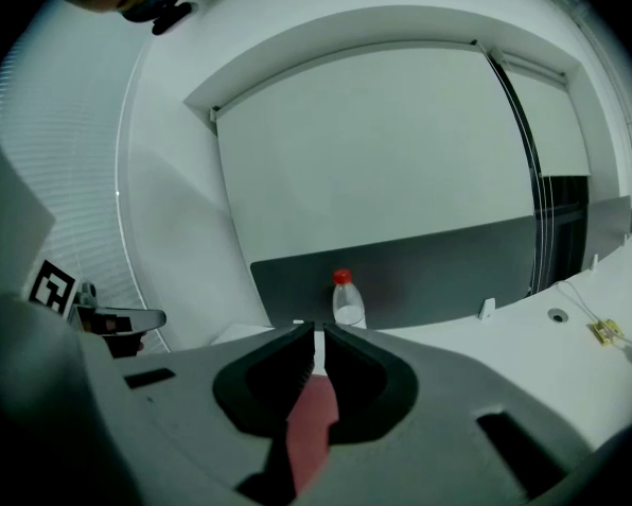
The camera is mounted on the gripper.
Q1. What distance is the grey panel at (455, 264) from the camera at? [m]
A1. Approximately 0.282 m

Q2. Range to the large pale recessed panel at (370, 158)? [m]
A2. Approximately 0.434 m

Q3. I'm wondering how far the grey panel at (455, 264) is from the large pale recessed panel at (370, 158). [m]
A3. Approximately 0.380 m

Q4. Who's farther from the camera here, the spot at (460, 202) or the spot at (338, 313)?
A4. The spot at (460, 202)

